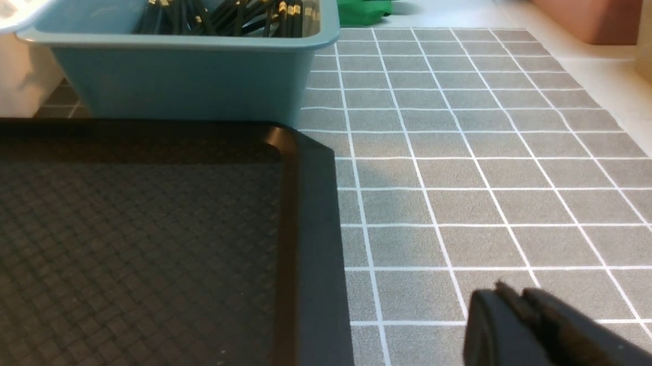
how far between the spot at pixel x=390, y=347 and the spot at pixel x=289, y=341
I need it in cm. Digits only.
5.9
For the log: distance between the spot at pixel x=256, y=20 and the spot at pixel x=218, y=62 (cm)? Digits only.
17.4
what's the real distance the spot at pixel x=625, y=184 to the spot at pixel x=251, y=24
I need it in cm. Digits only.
36.6
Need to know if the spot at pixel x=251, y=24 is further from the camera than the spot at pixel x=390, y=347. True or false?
true
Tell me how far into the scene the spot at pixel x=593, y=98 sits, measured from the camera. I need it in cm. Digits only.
47.3
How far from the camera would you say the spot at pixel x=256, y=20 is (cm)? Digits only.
52.6
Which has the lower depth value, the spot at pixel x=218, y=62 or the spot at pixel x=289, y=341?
spot at pixel x=289, y=341
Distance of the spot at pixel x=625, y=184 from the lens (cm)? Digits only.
37.1
